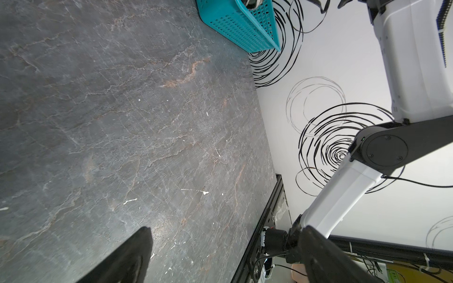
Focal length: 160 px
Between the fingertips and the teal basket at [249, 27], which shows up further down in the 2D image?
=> The fingertips
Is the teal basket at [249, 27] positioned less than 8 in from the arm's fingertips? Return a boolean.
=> False
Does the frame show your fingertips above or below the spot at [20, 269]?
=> Above
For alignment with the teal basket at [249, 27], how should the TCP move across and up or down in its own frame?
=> 2.3 in to the right, 5.8 in up
